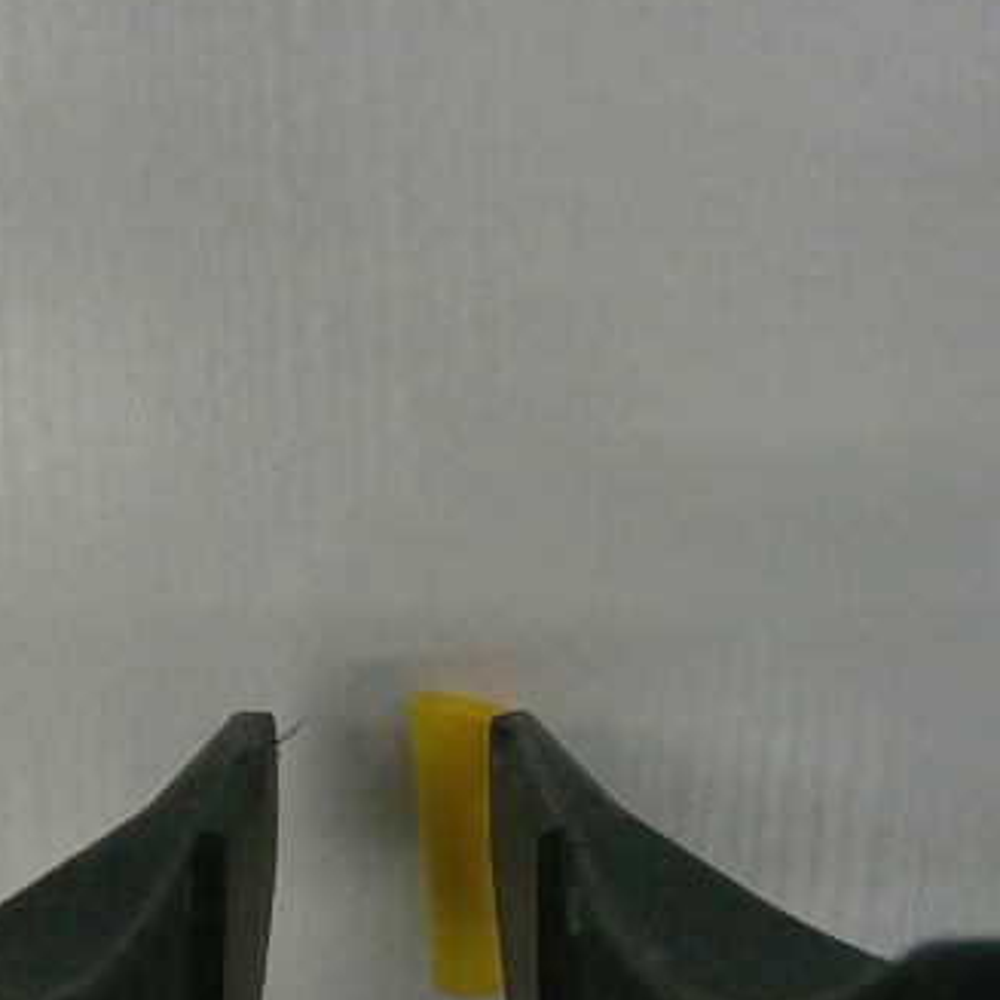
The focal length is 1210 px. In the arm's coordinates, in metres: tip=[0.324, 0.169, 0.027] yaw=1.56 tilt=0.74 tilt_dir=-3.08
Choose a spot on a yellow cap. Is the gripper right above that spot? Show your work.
Yellow cap: at (448, 723)
Where the gripper would land: (388, 711)
Gap right in the image ~ 0.008 m
Gap up in the image ~ -0.001 m
Image right, in the arm's axes = (cos(yaw), sin(yaw)) = (cos(1.56), sin(1.56)) = (0.011, 1.000)
Image up, in the arm's axes = (-sin(yaw), cos(yaw)) = (-1.000, 0.011)
Move = gap right * image right + gap up * image up = 0.008 * (0.011, 1.000) + (-0.001) * (-1.000, 0.011) = (0.001, 0.008) m
New position = tip + move = (0.324, 0.169) + (0.001, 0.008) = (0.325, 0.177) m
Length of the move = sqrt(0.001**2 + 0.008**2) = 0.008 m
Lined up (within 0.02 m)? 0.008 < 0.02, so yes
